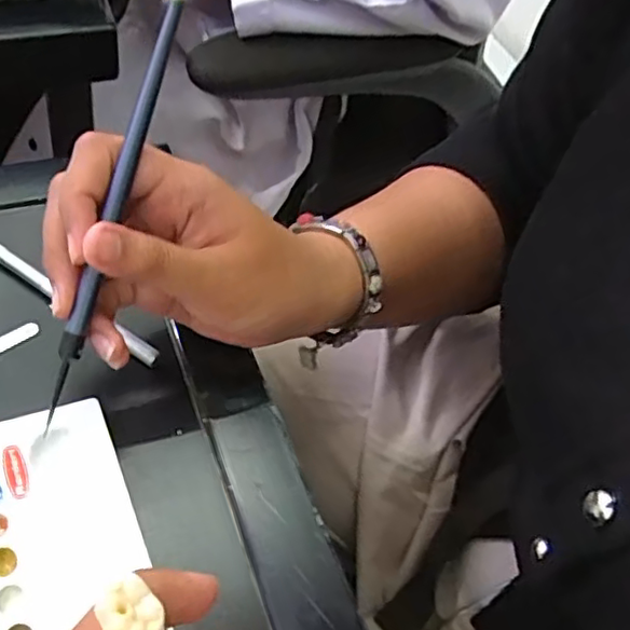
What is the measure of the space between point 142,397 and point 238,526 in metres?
0.07

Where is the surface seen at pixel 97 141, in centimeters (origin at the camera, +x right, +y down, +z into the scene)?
(-7.7, -6.0, 22.5)

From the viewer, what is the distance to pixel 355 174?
0.79m

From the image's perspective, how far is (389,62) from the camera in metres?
0.60

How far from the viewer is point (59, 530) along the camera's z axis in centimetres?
22.8

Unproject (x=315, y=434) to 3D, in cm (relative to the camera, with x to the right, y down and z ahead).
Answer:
(-0.4, 7.3, 41.1)

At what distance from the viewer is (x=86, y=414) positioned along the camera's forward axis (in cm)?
25.6

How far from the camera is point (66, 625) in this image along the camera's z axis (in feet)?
0.68

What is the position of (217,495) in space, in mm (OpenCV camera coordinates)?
(-40, 73, 261)

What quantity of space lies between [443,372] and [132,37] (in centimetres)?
51.2

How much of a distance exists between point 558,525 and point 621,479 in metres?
0.04

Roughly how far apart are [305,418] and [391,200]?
13.8 cm

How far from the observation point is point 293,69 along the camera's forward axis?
583 millimetres

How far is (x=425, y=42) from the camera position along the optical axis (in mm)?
604

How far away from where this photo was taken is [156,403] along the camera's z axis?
0.28m

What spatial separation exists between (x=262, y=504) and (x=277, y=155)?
0.52m

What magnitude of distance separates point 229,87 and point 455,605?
42.8 cm

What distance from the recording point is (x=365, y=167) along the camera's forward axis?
2.597 feet
